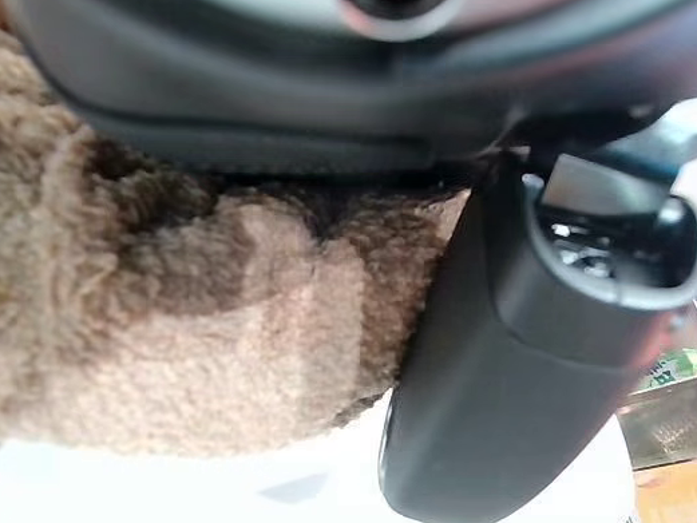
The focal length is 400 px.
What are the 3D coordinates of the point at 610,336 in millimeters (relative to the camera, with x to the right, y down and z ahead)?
(39, 11, 56)

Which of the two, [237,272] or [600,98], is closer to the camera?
[600,98]

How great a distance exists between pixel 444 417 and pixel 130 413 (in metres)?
0.063

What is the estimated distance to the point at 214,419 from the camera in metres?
0.084

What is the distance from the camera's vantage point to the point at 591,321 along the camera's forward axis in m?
0.056

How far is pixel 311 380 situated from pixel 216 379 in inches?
0.76

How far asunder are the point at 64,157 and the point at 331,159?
47 millimetres

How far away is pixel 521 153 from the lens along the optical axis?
2.52 inches

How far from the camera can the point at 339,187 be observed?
0.081 m

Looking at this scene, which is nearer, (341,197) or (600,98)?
(600,98)

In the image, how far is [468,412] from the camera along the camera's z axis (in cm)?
7.4

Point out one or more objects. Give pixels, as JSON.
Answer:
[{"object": "fuzzy cloth", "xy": [133, 306]}]

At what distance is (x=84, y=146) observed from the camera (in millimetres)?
76

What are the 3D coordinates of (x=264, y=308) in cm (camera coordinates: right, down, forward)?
(-1.7, 1.0, 8.2)

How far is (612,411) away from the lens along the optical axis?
6.9cm

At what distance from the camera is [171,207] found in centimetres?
7.7

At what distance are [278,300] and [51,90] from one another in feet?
0.162
